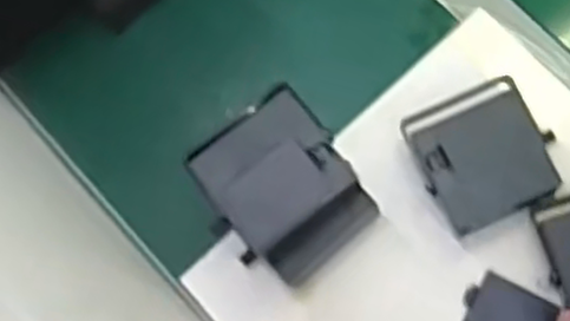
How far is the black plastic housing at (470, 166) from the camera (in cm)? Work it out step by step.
Edge pixels: (428, 192), (554, 135)
Real span ≈ 10.2 cm
Span in pixels = sqrt((554 - 428)^2 + (192 - 135)^2) = 138 px
Focal length ≈ 850 px
Distance = focal length * real span / span in pixels = 850 * 10.2 / 138 = 62.8 cm
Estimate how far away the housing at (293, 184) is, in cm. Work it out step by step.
Edge pixels: (225, 126), (330, 257)
Real span ≈ 12.1 cm
Span in pixels = sqrt((330 - 225)^2 + (257 - 126)^2) = 168 px
Distance = focal length * real span / span in pixels = 850 * 12.1 / 168 = 61.2 cm
